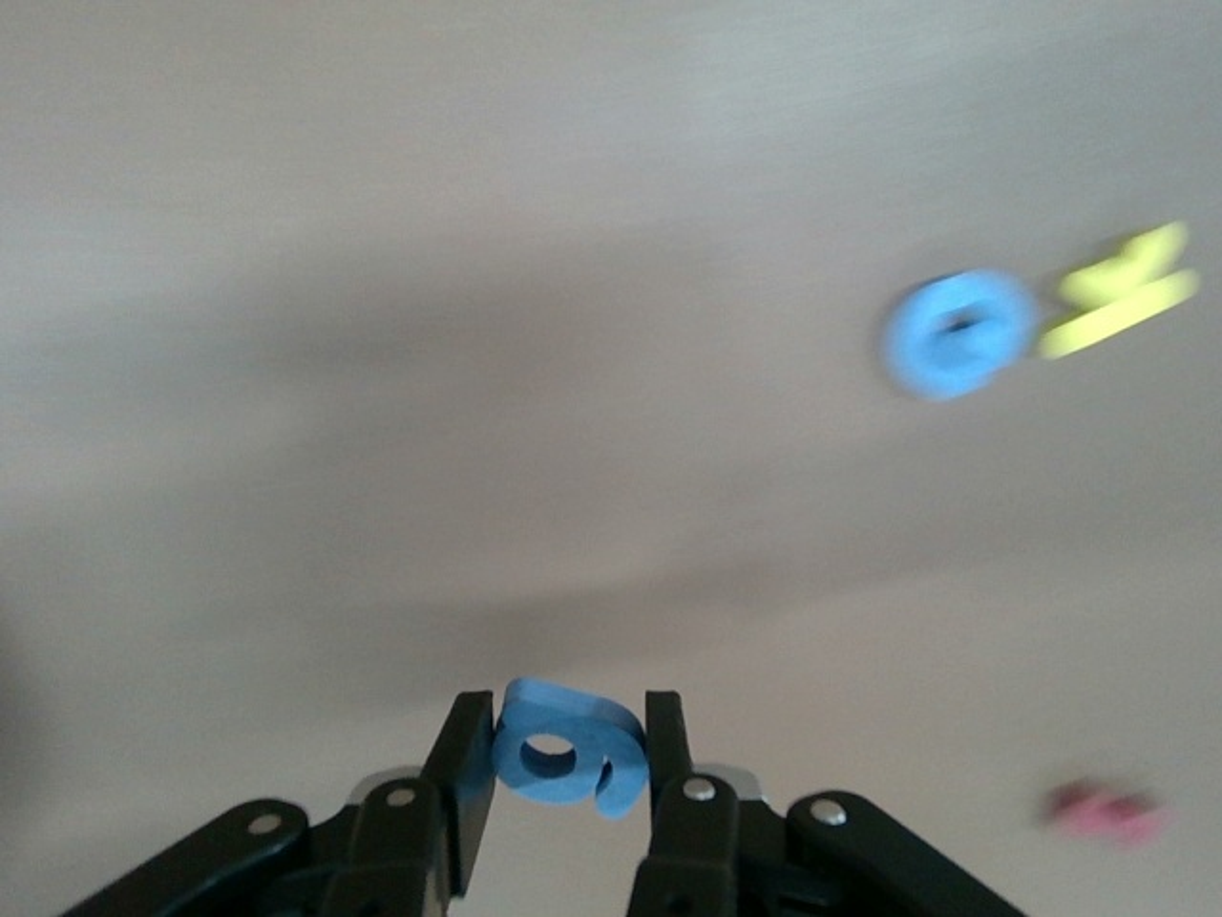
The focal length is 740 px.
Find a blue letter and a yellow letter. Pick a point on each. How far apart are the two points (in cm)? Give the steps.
Blue letter: at (573, 755), depth: about 15.4 cm
Yellow letter: at (1117, 291), depth: about 19.5 cm
Difference in the image plane: about 17.8 cm
Depth difference = 19.5 - 15.4 = 4.1 cm
Straight-line distance = sqrt(difference in the image plane^2 + depth difference^2) = sqrt(17.8^2 + 4.1^2) = 18.3 cm
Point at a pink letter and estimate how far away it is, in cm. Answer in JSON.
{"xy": [1102, 812], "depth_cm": 25.3}
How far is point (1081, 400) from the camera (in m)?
0.211
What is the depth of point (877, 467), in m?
0.216
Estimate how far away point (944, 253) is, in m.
0.197
